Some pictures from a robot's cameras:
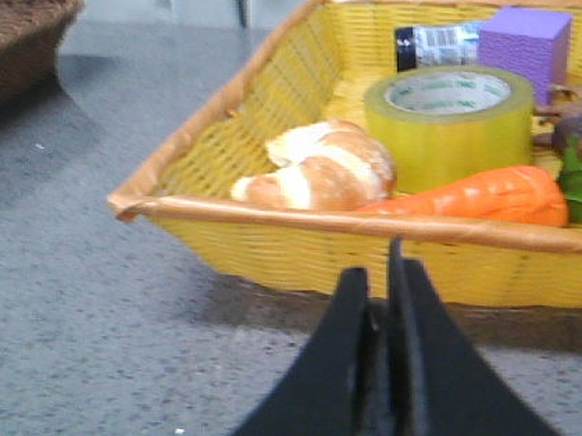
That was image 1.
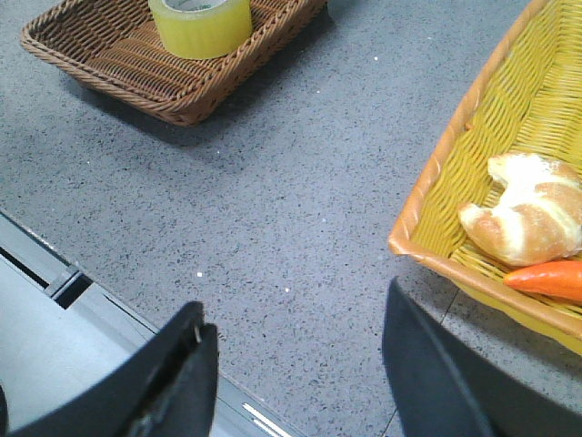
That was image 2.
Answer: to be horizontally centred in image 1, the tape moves left.
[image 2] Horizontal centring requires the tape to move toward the right.
